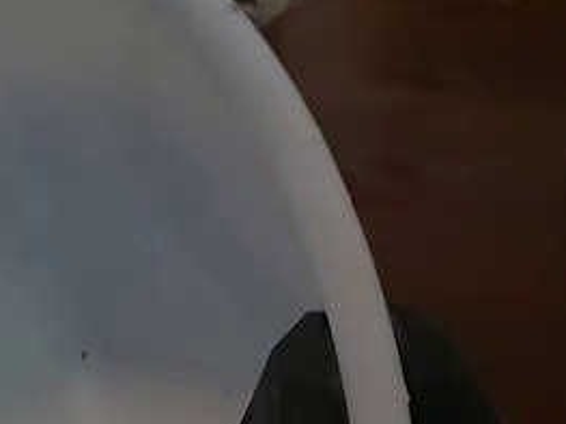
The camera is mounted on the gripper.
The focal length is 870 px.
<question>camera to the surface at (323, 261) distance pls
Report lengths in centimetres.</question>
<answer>7.4 centimetres</answer>
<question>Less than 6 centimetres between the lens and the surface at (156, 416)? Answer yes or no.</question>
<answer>no</answer>
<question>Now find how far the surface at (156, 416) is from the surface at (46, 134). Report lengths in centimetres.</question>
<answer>4.3 centimetres</answer>
